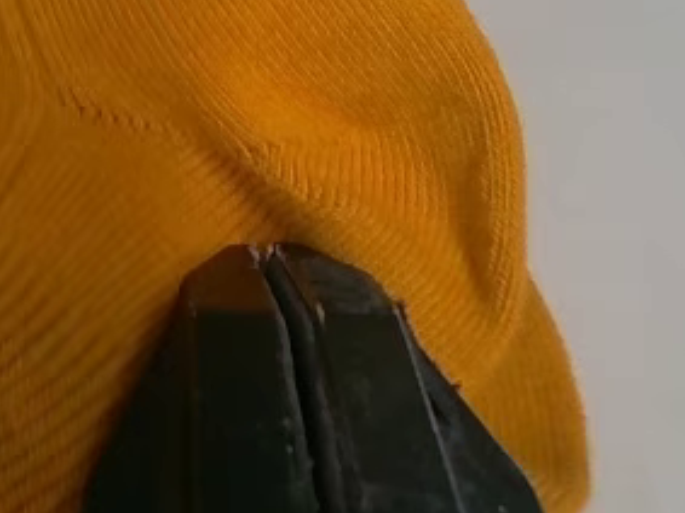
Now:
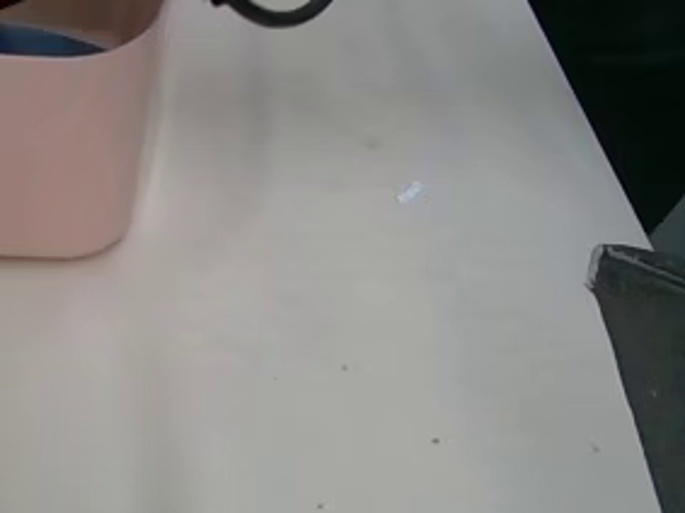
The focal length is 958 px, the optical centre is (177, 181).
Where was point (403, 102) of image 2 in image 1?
out of view
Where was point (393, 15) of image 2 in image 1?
out of view
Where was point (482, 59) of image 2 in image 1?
out of view
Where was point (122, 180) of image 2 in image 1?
out of view
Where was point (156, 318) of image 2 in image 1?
out of view
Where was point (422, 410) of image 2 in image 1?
out of view
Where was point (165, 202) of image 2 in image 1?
out of view
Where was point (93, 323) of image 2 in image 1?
out of view
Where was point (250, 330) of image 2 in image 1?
out of view
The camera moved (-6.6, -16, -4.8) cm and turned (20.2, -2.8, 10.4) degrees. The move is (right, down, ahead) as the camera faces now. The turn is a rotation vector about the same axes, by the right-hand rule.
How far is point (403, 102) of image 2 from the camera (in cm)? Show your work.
In image 1: out of view, so can't triangulate
Depth by eye ≈ 42.6 cm
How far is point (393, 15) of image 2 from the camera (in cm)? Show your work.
In image 1: out of view, so can't triangulate
Depth by eye ≈ 48.3 cm
